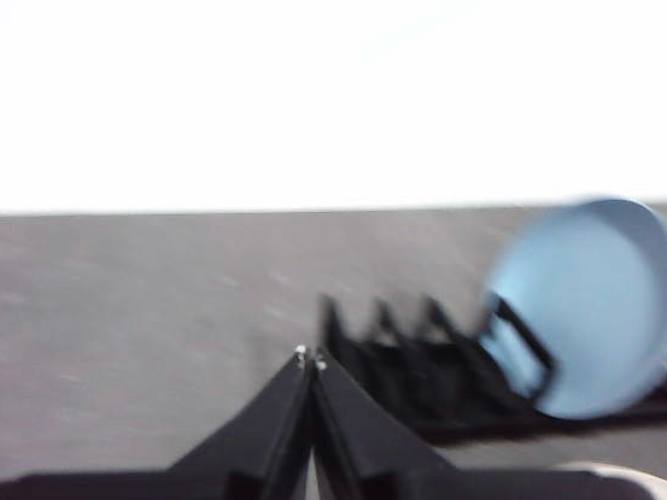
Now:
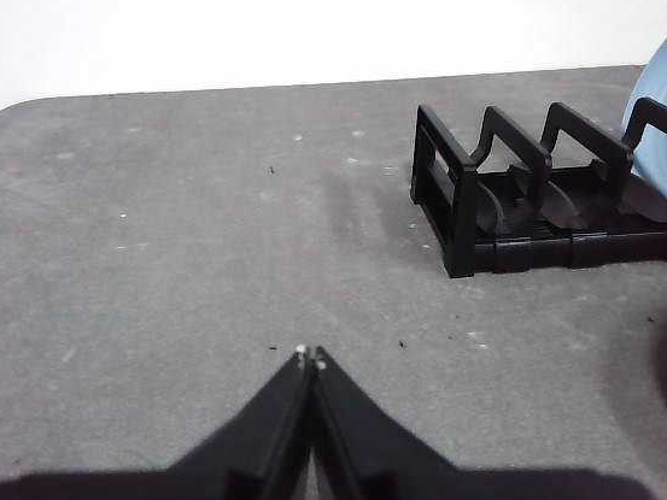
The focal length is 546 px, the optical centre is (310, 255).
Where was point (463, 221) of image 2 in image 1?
hidden
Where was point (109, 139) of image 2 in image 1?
[56, 276]
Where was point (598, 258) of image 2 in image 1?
[460, 439]
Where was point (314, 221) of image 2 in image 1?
[238, 387]
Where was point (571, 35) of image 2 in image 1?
[467, 182]
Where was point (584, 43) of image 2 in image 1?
[478, 189]
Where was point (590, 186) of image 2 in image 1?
[462, 362]
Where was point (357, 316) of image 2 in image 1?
hidden
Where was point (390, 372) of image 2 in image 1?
out of view
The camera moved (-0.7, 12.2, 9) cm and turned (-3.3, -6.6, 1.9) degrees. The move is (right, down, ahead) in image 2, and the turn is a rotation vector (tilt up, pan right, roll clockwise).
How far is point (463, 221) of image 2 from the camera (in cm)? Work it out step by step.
Match in image 1: hidden, so can't triangulate
Estimated depth ≈ 34.4 cm
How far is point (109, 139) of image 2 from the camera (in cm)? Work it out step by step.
Match in image 1: (56, 276)
Lens distortion: small
Corrected for the turn = (56, 276) rotated by (3.3, 6.6, -1.9) degrees = (129, 251)
Parallax in y = 251 − 139 = 112 px
Pixels from centre = 251 − 255 = -4 px
Depth = (focal length × move down − pixels from centre × move ahead) ÷ parallax = (546 × 12.2 − (-4) × 9) ÷ 112 = (6661.2 − (-36)) ÷ 112 = 6697.2 ÷ 112 = 59.8 cm
